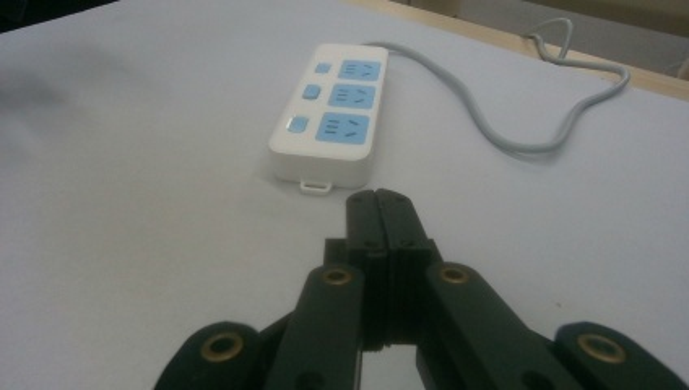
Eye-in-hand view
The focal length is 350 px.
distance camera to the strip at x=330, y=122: 10.1 inches.
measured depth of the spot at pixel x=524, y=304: 7.6 inches.
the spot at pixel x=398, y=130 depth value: 11.8 inches.
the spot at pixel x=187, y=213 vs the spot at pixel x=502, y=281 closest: The spot at pixel x=502, y=281.
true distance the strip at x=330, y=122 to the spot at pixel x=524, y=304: 6.7 inches.
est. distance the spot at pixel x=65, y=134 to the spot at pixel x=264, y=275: 9.2 inches.
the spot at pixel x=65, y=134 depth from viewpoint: 11.8 inches.
